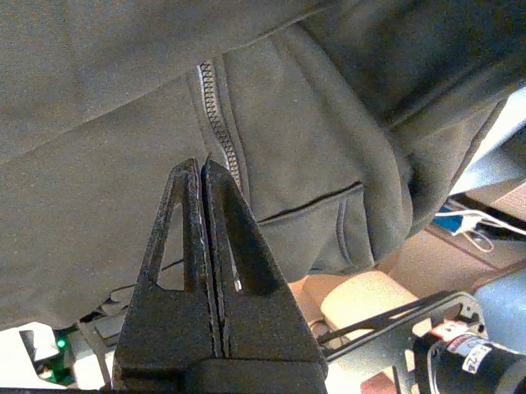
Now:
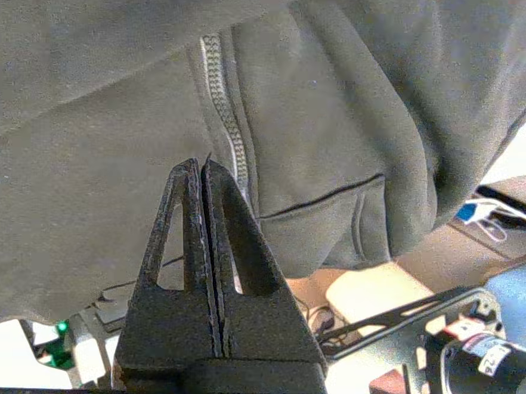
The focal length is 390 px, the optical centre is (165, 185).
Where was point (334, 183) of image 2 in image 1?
[318, 191]
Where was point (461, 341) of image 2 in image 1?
[446, 342]
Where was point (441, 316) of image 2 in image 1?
[427, 319]
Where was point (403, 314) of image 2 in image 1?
[390, 318]
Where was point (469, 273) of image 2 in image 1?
[459, 283]
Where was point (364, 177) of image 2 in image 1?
[344, 185]
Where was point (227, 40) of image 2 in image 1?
[220, 67]
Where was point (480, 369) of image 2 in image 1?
[464, 367]
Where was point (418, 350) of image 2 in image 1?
[407, 352]
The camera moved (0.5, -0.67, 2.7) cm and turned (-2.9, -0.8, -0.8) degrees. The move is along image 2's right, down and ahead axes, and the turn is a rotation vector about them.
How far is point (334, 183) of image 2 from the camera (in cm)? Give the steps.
Match in image 1: (318, 191)
Lens distortion: small
With the camera's turn undone = (318, 191) rotated by (2.9, 0.8, 0.8) degrees = (324, 173)
Disparity in x = 324 - 334 = -10 px
Pixels from centre = 324 - 165 = 159 px
Depth = (focal length * move right - pixels from centre * move ahead) / disparity = (390 * 0.5 - 159 * 2.7) / (-10) = (195 - 429.3) / (-10) = -234.3 / (-10) = 23.4 cm
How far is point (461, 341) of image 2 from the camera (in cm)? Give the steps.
Match in image 1: (446, 342)
Lens distortion: small
With the camera's turn undone = (446, 342) rotated by (2.9, 0.8, 0.8) degrees = (447, 325)
Disparity in y = 325 - 341 = -16 px
Pixels from centre = 325 - 185 = 140 px
Depth = (focal length * move down - pixels from centre * move ahead) / disparity = (390 * (-0.67) - 140 * 2.7) / (-16) = (-261.3 - 378) / (-16) = -639.3 / (-16) = 40.0 cm
